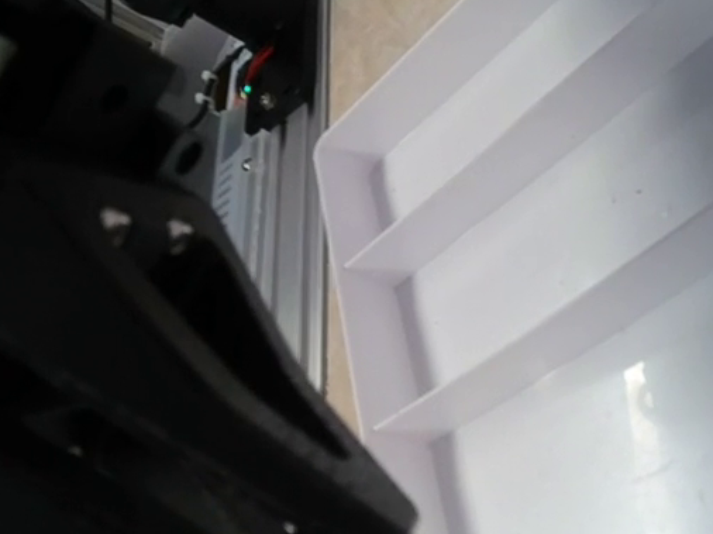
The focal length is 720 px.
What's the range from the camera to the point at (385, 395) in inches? 11.6
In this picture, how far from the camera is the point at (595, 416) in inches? 9.4
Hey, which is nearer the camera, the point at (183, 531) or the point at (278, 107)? point at (183, 531)
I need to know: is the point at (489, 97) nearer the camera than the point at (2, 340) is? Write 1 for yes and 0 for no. 0
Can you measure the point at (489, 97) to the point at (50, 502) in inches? 11.1
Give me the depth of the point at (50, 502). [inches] 3.7
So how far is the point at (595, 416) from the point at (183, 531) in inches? 6.8
